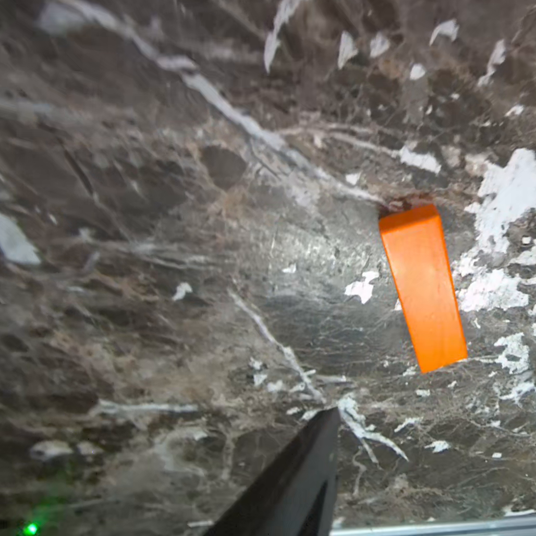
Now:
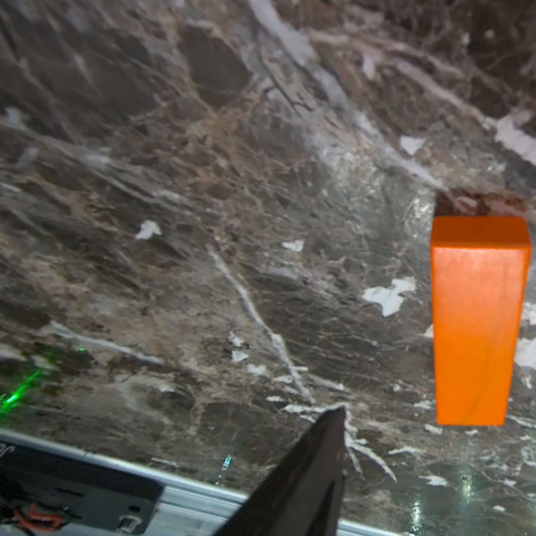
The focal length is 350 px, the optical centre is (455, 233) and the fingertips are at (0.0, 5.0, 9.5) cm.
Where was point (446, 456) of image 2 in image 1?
[440, 416]
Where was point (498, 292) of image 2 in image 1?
[429, 253]
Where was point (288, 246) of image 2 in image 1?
[285, 271]
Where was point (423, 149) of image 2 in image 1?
[360, 179]
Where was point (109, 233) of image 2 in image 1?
[152, 303]
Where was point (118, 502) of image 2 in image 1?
out of view
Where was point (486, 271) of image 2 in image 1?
[417, 241]
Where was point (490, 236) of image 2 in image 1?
[414, 218]
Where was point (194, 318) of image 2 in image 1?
[221, 355]
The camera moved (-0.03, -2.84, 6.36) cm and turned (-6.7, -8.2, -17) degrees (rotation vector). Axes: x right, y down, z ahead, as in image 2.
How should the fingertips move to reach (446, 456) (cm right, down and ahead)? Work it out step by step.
Match in image 1: (440, 416)
Lens distortion: small
Corrected for the turn = (440, 416) rotated by (6.7, 8.2, 17) degrees = (445, 362)
Parallax in y = 362 - 456 = -94 px
Pixels from centre = 362 - 233 = 129 px
Depth = (focal length · move down - pixels from centre · move ahead) / parallax = (350 · (-2.84) - 129 · 6.36) / (-94) = (-994 - 820.44) / (-94) = -1814.44 / (-94) = 19.3 cm
Right of the camera ≈ -0.5 cm
Down from the camera ≈ 11.5 cm
Offset = (right, down, depth) - fingertips = (-0.5, 11.5, 19.3) - (0.0, 5.0, 9.5) = (-0.5, 6.5, 9.8) cm
If I closed now, would that point be between the fingertips? no
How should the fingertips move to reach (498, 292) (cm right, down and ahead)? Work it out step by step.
Match in image 1: (429, 253)
Lens distortion: small
Corrected for the turn = (429, 253) rotated by (6.7, 8.2, 17) degrees = (480, 211)
Parallax in y = 211 - 292 = -81 px
Pixels from centre = 211 - 233 = -22 px
Depth = (focal length · move down - pixels from centre · move ahead) / parallax = (350 · (-2.84) - (-22) · 6.36) / (-81) = (-994 - (-139.92)) / (-81) = -854.08 / (-81) = 10.5 cm
Right of the camera = (x - centre x) · depth / focal length = (498 - 455) · 10.5 / 350 = 1.3 cm
Down from the camera = (y - centre y) · depth / focal length = (292 - 233) · 10.5 / 350 = 1.8 cm
Offset = (right, down, depth) - fingertips = (1.3, 1.8, 10.5) - (0.0, 5.0, 9.5) = (1.3, -3.2, 1.0) cm
If I closed now, would that point be between the fingertips? no
